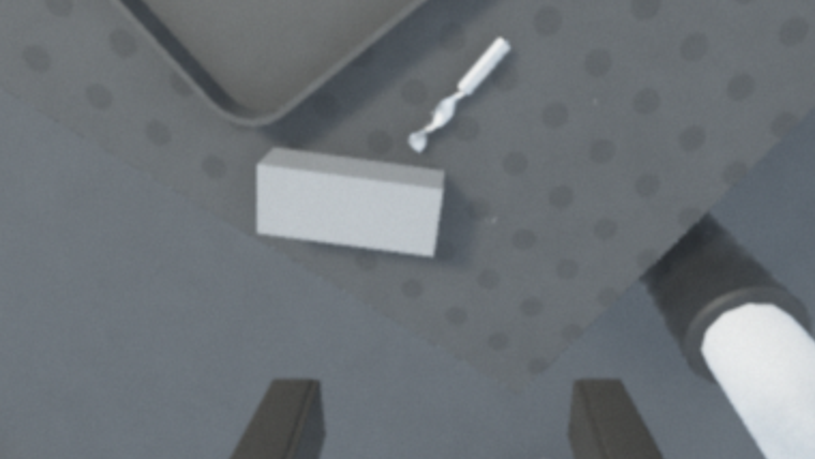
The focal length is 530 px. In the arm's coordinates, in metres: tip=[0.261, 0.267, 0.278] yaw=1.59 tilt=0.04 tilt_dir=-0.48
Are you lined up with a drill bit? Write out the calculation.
Drill bit: pixel (466, 86)
Where the gripper would land: (454, 115)
Gap right in the picture ≈ 0.007 m
Gap up in the picture ≈ 0.021 m
Picture right, in the arm's axes = (cos(yaw), sin(yaw)) = (cos(1.59), sin(1.59)) = (-0.019, 1.000)
Picture up, in the arm's axes = (-sin(yaw), cos(yaw)) = (-1.000, -0.019)
Move = gap right * picture right + gap up * picture up = 0.007 * (-0.019, 1.000) + 0.021 * (-1.000, -0.019) = (-0.021, 0.007) m
Goal = tip + move = (0.261, 0.267) + (-0.021, 0.007) = (0.240, 0.274) m
Distance to move = sqrt((-0.021)^2 + 0.007^2) = 0.022 m
Lined up (within 0.02 m)? 0.022 >= 0.02, so no
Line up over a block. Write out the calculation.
Block: pixel (348, 200)
Where the gripper would land: (454, 115)
Gap right in the picture ≈ -0.065 m
Gap up in the picture ≈ -0.045 m
Picture right, in the arm's axes = (cos(yaw), sin(yaw)) = (cos(1.59), sin(1.59)) = (-0.019, 1.000)
Picture up, in the arm's axes = (-sin(yaw), cos(yaw)) = (-1.000, -0.019)
Move = gap right * picture right + gap up * picture up = -0.065 * (-0.019, 1.000) + (-0.045) * (-1.000, -0.019) = (0.046, -0.064) m
Goal = tip + move = (0.261, 0.267) + (0.046, -0.064) = (0.307, 0.203) m
Distance to move = sqrt(0.046^2 + (-0.064)^2) = 0.079 m
Lined up already (within 0.02 m)? 0.079 >= 0.02, so no
